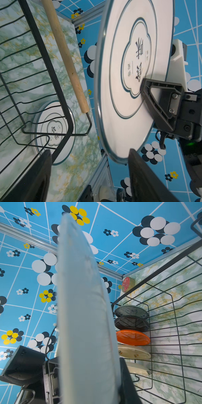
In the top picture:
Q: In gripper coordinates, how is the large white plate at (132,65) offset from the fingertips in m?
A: right: 0.046 meters, then up: 0.043 meters, then forward: 0.064 meters
